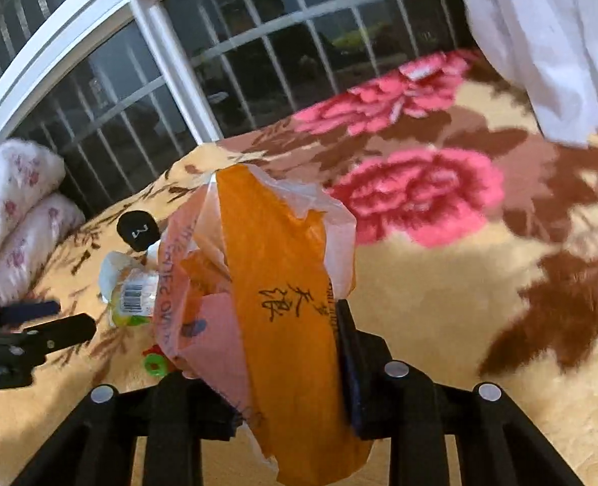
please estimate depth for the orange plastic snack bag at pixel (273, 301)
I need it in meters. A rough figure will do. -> 0.08m.
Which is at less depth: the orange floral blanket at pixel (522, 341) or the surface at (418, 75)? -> The orange floral blanket at pixel (522, 341).
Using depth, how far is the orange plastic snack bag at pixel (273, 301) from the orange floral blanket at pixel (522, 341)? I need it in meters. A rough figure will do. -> 0.13m.
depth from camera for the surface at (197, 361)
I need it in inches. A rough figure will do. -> 3in.
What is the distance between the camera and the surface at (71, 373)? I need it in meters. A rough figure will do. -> 0.24m.
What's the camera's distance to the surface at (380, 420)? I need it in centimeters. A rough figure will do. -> 7cm.
